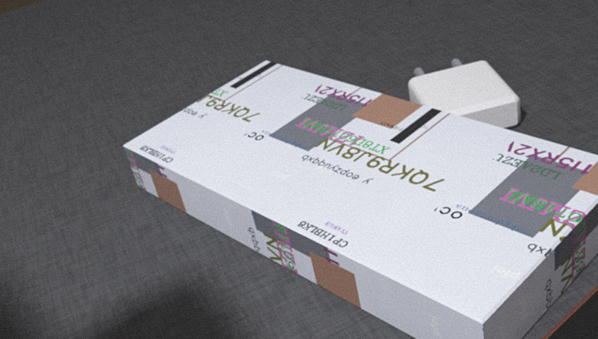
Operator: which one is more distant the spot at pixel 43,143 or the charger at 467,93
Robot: the spot at pixel 43,143
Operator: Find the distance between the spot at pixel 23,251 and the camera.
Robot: about 0.32 meters
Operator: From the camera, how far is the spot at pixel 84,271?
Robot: about 0.30 meters
